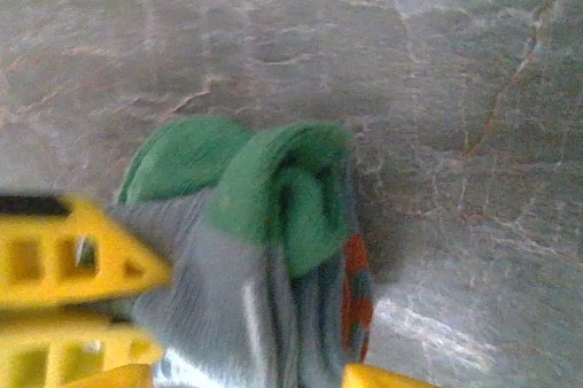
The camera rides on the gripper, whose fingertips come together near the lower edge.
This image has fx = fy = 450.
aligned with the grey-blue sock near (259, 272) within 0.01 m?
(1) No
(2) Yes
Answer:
1
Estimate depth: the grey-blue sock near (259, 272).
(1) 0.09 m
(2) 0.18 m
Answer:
1
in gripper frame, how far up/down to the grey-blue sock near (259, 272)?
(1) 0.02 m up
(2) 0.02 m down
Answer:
1
